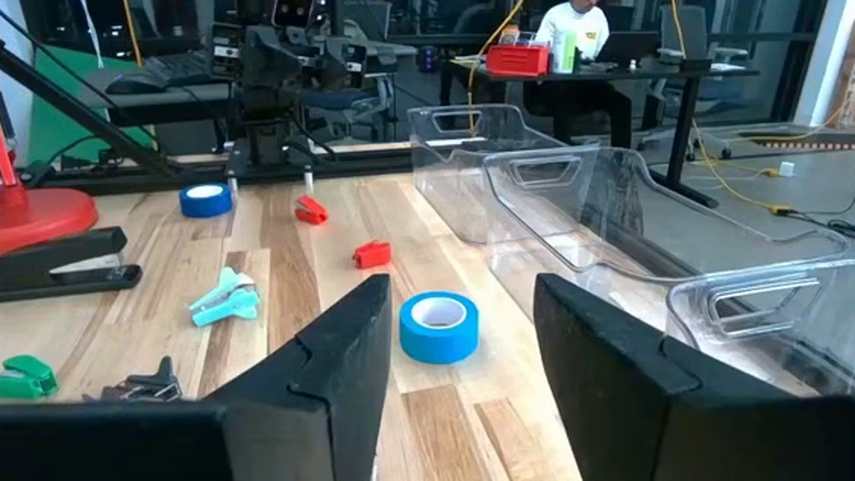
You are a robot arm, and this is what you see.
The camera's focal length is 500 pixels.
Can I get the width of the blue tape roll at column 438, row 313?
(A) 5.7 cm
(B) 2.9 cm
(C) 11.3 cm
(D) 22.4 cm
(A)
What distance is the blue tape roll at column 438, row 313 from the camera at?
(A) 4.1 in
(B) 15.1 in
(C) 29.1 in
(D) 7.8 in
(B)
